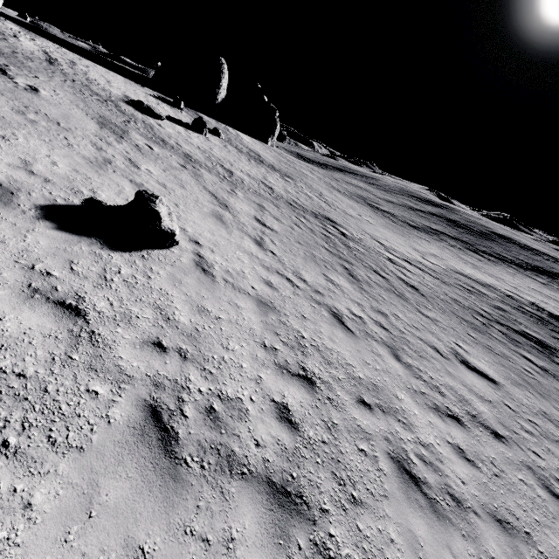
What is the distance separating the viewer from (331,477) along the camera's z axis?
4039 mm

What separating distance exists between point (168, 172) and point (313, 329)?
9353 millimetres

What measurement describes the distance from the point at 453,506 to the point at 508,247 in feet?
173

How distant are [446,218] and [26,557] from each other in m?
60.7

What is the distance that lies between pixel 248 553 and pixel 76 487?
1846 millimetres

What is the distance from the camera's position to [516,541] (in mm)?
4621

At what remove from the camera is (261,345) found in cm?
571

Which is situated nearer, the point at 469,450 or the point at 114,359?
the point at 114,359

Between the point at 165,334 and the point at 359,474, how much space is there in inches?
149

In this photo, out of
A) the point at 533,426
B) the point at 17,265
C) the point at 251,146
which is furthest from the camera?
the point at 251,146

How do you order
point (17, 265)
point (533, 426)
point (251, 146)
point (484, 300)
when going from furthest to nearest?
point (251, 146)
point (484, 300)
point (533, 426)
point (17, 265)

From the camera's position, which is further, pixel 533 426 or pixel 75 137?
pixel 75 137

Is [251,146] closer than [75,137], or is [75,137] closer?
[75,137]

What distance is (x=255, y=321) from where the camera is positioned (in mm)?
6270

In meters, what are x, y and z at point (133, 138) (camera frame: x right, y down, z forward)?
(-7.00, -6.75, 13.38)

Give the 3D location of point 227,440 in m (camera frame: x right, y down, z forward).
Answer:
(-0.70, 2.17, 3.76)

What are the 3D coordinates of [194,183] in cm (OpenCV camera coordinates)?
(-378, -425, 1241)

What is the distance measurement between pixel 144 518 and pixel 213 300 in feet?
12.8

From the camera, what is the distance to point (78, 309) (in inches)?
168

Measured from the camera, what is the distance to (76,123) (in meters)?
10.9

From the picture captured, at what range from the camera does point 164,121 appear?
67.9ft

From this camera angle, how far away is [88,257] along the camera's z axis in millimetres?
5305

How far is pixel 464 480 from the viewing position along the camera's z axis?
17.1 ft
